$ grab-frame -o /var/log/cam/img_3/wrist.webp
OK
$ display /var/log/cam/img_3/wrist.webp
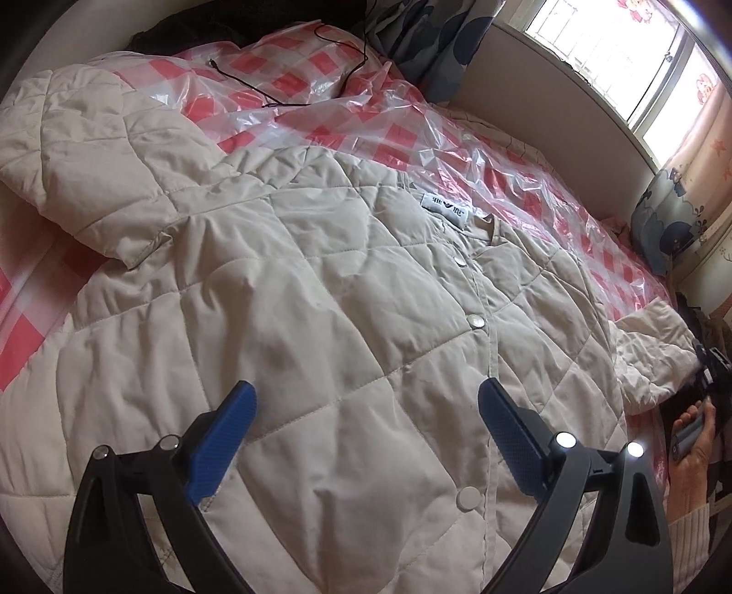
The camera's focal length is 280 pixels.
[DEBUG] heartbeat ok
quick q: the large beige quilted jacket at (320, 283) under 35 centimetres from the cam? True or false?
true
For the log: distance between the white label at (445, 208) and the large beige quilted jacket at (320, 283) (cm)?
23.6 centimetres
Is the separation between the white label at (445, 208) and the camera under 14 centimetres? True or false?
false
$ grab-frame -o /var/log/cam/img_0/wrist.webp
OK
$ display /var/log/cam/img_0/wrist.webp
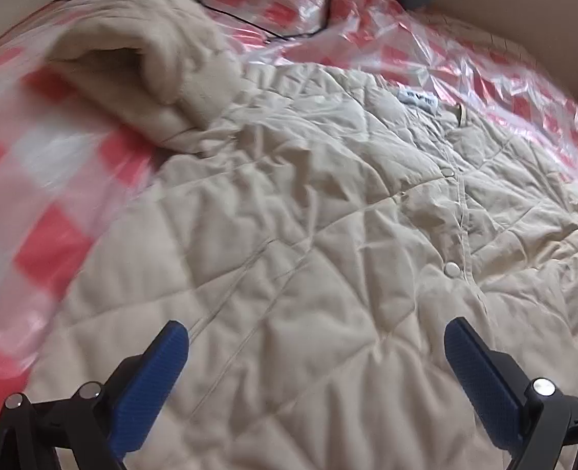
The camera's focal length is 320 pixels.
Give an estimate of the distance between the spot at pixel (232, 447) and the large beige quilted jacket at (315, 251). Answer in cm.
15.1 centimetres
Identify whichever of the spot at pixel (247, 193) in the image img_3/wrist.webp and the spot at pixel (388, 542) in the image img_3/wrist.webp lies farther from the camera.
the spot at pixel (247, 193) in the image img_3/wrist.webp
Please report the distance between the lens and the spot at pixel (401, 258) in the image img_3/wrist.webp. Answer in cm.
22.5 centimetres
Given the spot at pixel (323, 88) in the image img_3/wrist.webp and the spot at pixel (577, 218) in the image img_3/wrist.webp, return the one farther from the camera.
the spot at pixel (577, 218) in the image img_3/wrist.webp
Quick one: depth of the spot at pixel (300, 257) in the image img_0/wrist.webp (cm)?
23.4 centimetres
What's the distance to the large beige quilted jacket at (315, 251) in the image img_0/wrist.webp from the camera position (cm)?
23.8 centimetres
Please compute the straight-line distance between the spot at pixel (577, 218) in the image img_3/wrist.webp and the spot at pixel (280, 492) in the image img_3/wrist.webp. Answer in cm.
78.4 centimetres
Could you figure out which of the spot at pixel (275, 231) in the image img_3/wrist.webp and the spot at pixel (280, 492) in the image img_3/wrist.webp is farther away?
the spot at pixel (275, 231) in the image img_3/wrist.webp
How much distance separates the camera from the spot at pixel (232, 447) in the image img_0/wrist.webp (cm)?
14.2 centimetres
